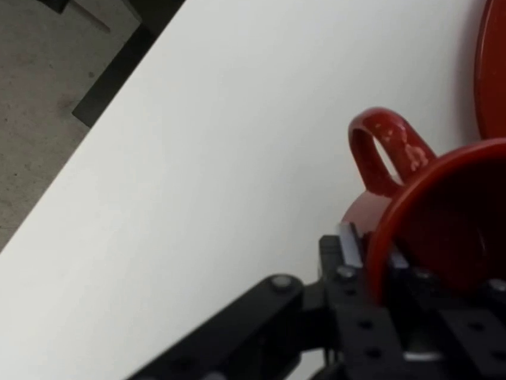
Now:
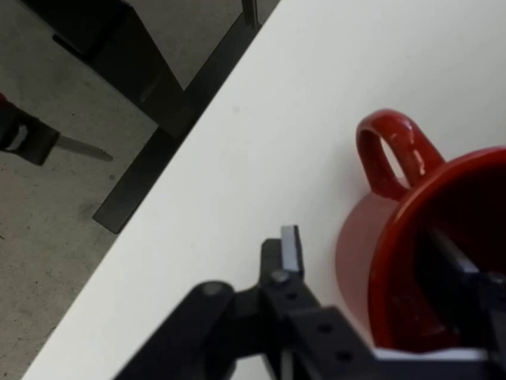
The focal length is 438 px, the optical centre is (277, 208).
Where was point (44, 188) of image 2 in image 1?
[21, 81]
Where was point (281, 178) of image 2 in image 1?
[268, 33]
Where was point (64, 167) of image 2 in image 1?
[41, 60]
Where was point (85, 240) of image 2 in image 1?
[64, 136]
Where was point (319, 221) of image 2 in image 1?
[296, 71]
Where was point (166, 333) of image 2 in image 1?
on the gripper
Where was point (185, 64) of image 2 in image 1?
out of view
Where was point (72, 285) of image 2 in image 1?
[51, 180]
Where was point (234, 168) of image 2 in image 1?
[231, 21]
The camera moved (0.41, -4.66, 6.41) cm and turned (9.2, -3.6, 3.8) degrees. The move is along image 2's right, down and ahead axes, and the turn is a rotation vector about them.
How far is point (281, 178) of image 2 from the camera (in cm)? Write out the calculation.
In image 1: (268, 33)
Lens distortion: small
Corrected for the turn = (268, 33) rotated by (-9.2, 3.6, -3.8) degrees = (287, 110)
Shift in y = 110 - 178 = -68 px
Pixels from centre = 110 - 208 = -98 px
Depth = (focal length * move down - pixels from centre * move ahead) / shift = (438 * (-4.66) - (-98) * 6.41) / (-68) = (-2041.08 - (-628.18)) / (-68) = -1412.9 / (-68) = 20.8 cm
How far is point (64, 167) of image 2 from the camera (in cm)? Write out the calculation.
In image 1: (41, 60)
Lens distortion: small
Corrected for the turn = (41, 60) rotated by (-9.2, 3.6, -3.8) degrees = (77, 152)
Shift in y = 152 - 167 = -15 px
Pixels from centre = 152 - 208 = -56 px
Depth = (focal length * move down - pixels from centre * move ahead) / shift = (438 * (-4.66) - (-56) * 6.41) / (-15) = (-2041.08 - (-358.96)) / (-15) = -1682.12 / (-15) = 112.1 cm
